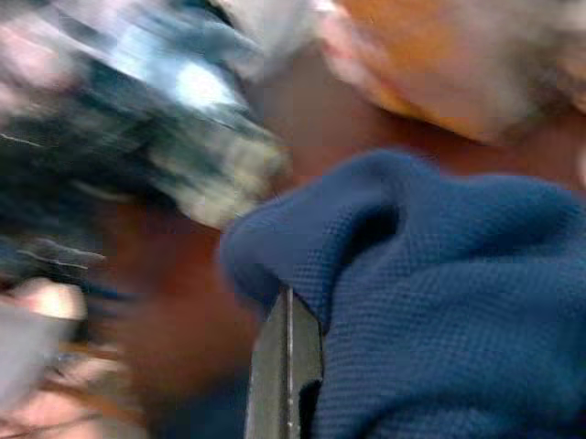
Q1. In terms of distance to the camera, which is greater: point <347, 230> or point <229, 177>?
(A) point <347, 230> (B) point <229, 177>
A1. (B)

Q2. quick q: point <463, 20> under 0.2 metres from the cam?
(A) Yes (B) No
A2. (B)

Q3. What distance separates point <472, 339> from the camera?
(A) 0.030 metres (B) 0.007 metres (C) 0.015 metres (D) 0.060 metres
A3. (D)

Q4. Estimate the camera's range to point <424, 326>.
(A) 0.127 metres (B) 0.015 metres (C) 0.062 metres (D) 0.031 metres
A4. (C)

